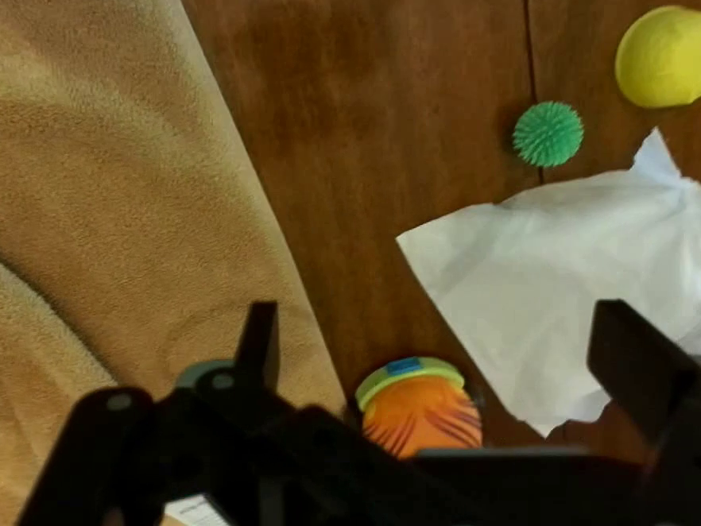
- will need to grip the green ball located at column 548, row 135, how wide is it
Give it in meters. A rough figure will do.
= 0.04
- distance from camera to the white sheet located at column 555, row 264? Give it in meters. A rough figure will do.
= 0.38
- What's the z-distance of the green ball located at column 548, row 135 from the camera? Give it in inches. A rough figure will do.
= 13
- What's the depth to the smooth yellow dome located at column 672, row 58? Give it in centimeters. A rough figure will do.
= 34
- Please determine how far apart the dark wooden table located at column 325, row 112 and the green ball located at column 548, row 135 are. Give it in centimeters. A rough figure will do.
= 13
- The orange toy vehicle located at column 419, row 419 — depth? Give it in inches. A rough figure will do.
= 14
